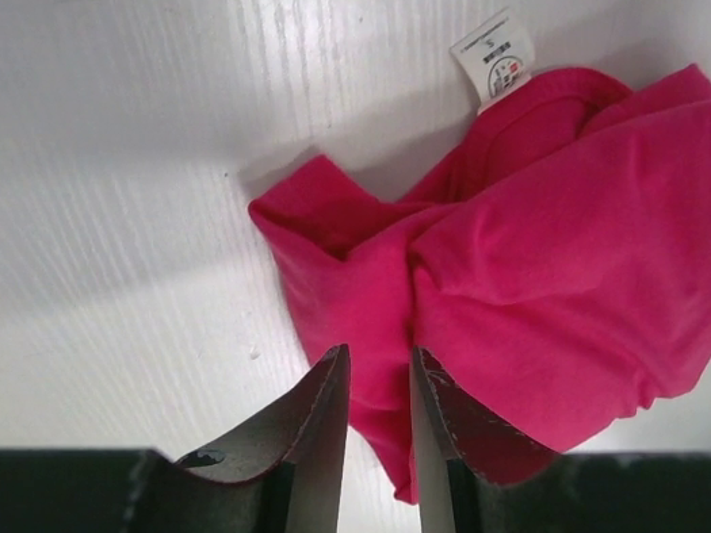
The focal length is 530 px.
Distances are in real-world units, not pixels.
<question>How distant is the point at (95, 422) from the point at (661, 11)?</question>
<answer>0.280 m</answer>
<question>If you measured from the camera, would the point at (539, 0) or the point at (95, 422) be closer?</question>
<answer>the point at (539, 0)</answer>
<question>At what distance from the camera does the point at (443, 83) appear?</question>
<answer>0.191 m</answer>
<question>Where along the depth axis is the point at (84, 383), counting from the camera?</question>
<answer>0.210 m</answer>
